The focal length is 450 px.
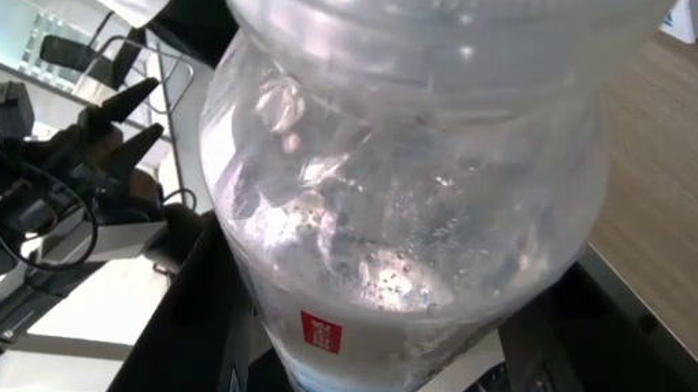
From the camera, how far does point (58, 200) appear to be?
0.450m

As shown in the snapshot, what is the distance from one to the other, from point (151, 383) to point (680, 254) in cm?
35.1

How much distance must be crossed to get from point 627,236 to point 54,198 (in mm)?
518

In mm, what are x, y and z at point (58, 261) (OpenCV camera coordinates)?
(-316, 71, 472)

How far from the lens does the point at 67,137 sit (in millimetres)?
449

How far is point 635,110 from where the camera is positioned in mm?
367

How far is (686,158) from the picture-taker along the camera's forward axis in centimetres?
33.2

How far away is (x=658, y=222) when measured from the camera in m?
0.328

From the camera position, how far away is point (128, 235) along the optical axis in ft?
1.615

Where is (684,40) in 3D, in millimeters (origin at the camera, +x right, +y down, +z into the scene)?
(248, -115, 351)

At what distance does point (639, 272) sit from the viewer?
0.324m

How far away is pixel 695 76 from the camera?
348 millimetres

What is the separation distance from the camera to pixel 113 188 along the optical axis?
0.465 meters

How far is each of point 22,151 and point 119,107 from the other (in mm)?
107

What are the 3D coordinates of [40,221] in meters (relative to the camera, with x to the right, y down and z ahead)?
(-0.321, 0.026, 0.451)

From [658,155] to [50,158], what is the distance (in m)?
0.540
